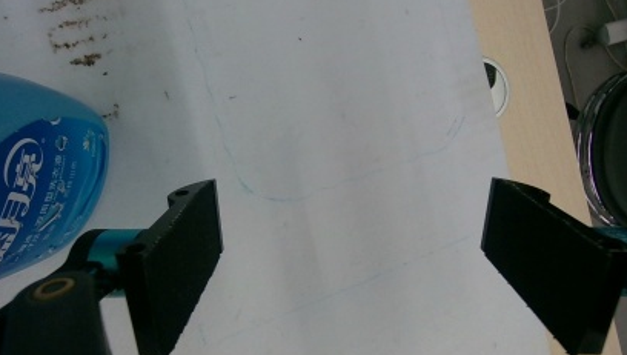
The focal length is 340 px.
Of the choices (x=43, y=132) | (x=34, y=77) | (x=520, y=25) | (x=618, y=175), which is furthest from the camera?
(x=618, y=175)

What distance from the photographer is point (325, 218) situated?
0.752ft

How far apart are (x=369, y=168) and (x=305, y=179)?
0.047 metres

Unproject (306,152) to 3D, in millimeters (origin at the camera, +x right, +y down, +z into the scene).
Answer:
(-5, -16, 224)

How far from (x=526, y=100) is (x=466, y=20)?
3.67 inches

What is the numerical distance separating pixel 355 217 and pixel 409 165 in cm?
5.5

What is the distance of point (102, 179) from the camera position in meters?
0.190

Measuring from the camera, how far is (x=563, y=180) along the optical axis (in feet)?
0.972

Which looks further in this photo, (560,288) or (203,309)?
(203,309)

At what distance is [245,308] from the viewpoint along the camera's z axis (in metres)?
0.220

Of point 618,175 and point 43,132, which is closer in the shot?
point 43,132

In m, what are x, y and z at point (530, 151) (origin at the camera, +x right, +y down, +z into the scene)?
(0.189, -0.023, 0.287)

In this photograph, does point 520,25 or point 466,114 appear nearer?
point 466,114

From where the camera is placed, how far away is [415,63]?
0.788ft

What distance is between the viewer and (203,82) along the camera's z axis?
209mm

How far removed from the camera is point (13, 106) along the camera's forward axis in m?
0.120

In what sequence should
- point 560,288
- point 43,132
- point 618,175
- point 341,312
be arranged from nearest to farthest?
point 560,288 < point 43,132 < point 341,312 < point 618,175

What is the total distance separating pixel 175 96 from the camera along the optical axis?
8.08 inches

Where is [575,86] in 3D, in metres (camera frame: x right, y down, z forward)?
(0.807, -0.280, 1.013)

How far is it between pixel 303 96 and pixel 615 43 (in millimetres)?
1292

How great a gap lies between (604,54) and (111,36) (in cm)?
137.1

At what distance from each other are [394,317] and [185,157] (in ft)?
0.602

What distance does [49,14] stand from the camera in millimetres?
189
